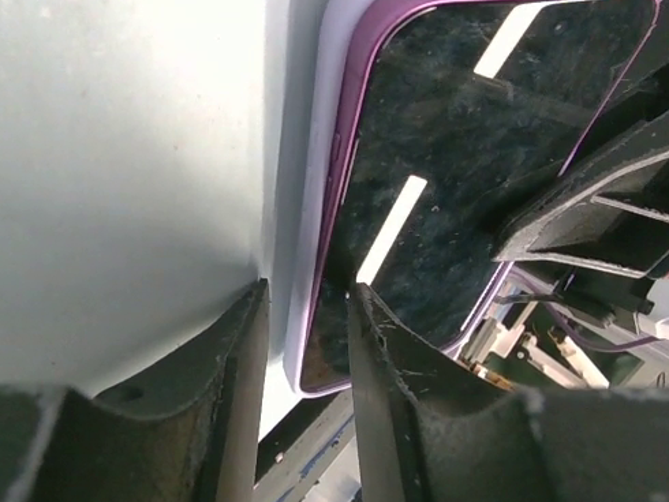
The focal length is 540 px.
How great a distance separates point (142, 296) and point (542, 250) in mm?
135

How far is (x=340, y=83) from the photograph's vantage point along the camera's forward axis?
0.372ft

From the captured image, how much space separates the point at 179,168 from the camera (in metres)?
0.095

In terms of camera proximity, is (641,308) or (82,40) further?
(641,308)

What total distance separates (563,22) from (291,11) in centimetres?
6.3

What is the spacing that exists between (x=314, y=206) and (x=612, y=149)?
0.092 metres

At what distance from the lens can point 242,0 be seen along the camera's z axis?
8.6 cm

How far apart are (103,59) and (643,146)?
0.150 meters

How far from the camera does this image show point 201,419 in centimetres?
6.2

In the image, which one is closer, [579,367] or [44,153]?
[44,153]

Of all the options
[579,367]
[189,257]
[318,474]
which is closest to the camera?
[189,257]

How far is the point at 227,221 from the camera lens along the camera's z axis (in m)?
0.118

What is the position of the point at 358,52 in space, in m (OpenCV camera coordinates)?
(0.005, -0.040, 0.106)

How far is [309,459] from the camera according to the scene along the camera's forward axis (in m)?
0.335

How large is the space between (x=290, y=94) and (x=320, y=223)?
0.121 ft

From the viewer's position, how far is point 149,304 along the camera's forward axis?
0.361ft

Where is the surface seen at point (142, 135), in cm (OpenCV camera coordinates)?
(-3.1, -1.9, 8.4)

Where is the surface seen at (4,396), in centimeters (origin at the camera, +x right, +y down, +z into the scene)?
(-2.2, 1.0, 3.4)

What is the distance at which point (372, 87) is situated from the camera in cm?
11.0

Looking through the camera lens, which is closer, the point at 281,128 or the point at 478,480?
the point at 478,480

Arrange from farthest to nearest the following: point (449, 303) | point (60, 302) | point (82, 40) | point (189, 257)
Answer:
point (449, 303) → point (189, 257) → point (60, 302) → point (82, 40)

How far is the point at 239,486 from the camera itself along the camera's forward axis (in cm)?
9.3

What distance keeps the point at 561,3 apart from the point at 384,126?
4.6 centimetres
